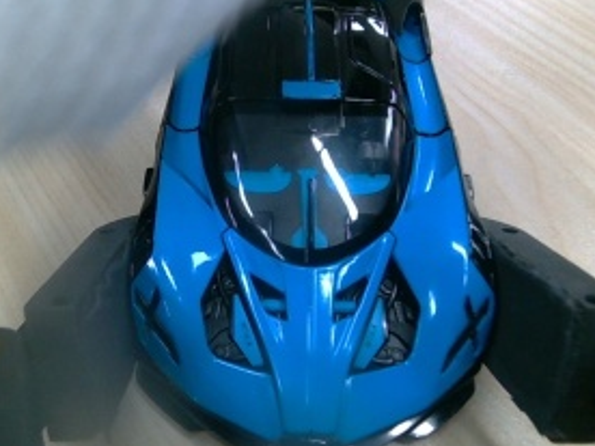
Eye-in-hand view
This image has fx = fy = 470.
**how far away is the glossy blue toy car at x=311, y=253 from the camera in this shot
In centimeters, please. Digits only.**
7.7

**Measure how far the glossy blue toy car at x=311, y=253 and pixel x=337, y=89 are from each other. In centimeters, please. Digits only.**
3.1

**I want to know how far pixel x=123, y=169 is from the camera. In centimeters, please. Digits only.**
12.2

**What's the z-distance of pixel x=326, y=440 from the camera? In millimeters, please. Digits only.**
76

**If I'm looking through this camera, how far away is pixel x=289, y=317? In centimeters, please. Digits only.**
7.4

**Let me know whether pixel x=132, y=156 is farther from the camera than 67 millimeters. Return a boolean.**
True

